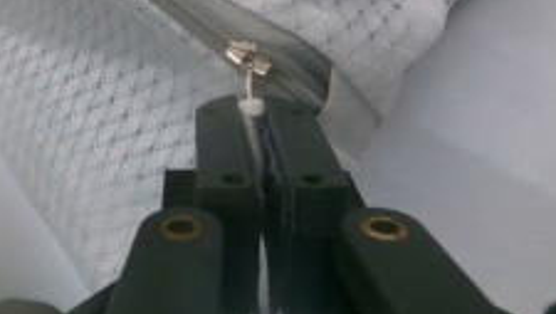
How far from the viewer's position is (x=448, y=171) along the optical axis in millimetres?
151

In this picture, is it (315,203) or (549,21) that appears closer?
(315,203)

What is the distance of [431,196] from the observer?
0.150 m

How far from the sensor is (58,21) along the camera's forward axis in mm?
157

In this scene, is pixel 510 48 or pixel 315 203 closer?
pixel 315 203

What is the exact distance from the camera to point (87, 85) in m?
0.153

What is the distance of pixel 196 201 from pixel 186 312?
0.079 feet

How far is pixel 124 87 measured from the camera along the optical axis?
14.7cm

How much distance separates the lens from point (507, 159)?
0.150 metres

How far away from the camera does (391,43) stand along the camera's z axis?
5.27 inches

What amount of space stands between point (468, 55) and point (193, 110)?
8.1cm

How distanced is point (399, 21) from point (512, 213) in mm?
57

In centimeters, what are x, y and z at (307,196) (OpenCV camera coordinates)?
(0.4, 0.5, 7.8)

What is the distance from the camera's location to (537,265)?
5.65 inches

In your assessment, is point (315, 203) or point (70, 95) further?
point (70, 95)

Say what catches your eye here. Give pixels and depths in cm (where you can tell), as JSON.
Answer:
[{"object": "metal slider", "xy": [248, 60], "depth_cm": 12.8}, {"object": "white zipper pull cord", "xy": [248, 110]}]

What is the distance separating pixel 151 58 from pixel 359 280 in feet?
0.326

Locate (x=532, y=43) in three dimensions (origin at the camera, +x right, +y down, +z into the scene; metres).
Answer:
(0.070, -0.032, 0.158)
